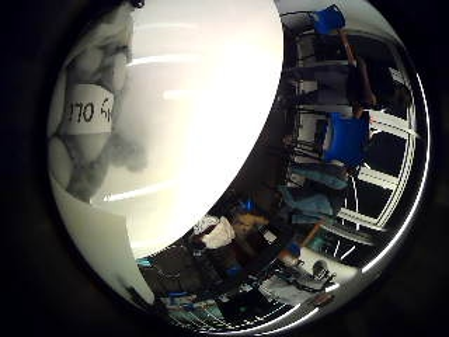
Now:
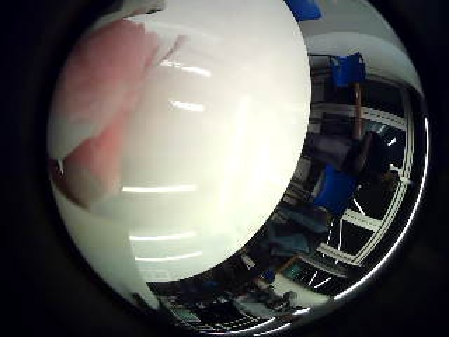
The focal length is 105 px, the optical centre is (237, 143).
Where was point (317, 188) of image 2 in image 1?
[327, 141]
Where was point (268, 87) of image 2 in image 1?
out of view
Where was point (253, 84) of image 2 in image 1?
out of view
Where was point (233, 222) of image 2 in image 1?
[192, 64]
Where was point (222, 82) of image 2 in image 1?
out of view
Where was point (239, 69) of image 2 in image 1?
out of view
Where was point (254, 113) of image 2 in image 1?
out of view
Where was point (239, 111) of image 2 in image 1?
out of view
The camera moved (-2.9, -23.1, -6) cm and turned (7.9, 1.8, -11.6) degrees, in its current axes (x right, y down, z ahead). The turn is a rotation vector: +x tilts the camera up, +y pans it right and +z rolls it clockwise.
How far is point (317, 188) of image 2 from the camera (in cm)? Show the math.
In image 1: (327, 141)
Lens distortion: too large to triangulate
Depth: about 90.7 cm
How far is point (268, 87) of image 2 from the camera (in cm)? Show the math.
In image 1: out of view, so can't triangulate
Depth: about 14.1 cm
